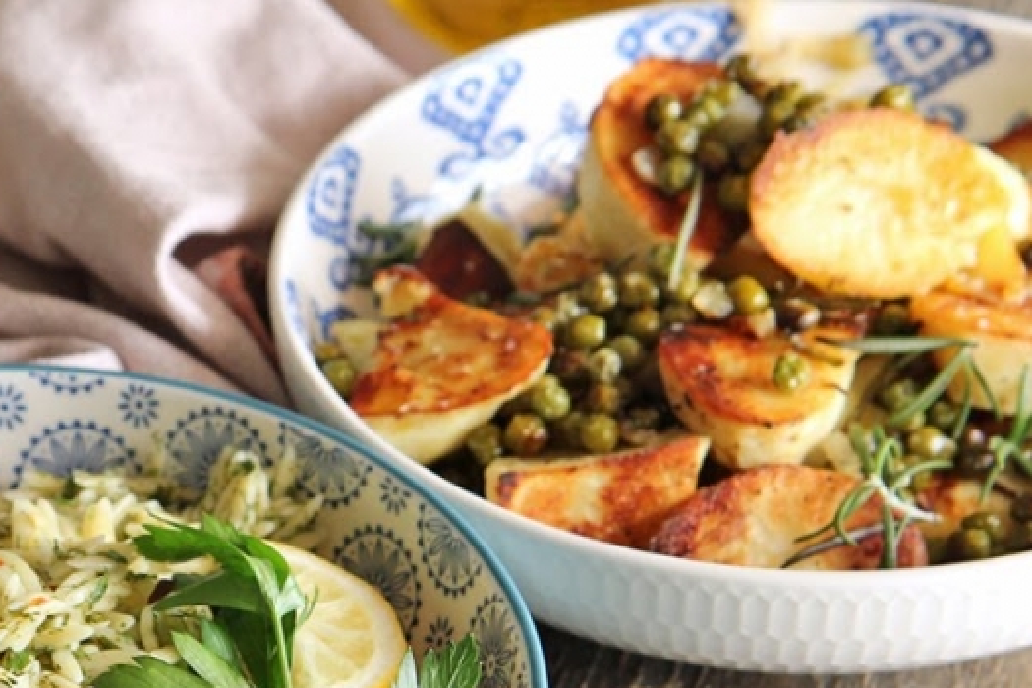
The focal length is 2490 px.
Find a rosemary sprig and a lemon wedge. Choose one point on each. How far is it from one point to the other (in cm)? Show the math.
Rosemary sprig: at (881, 488), depth ≈ 64.7 cm
Lemon wedge: at (343, 659), depth ≈ 59.9 cm
Difference in the image plane ≈ 14.5 cm
Depth difference = 64.7 − 59.9 = 4.8 cm
Straight-line distance = √(difference in the image plane² + depth difference²) = √(14.5² + 4.8²) = 15.3 cm
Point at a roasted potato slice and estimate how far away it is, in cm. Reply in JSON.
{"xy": [777, 523], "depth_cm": 65.7}
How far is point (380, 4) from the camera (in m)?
0.88
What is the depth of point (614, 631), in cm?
64.8
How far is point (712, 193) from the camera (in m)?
0.75
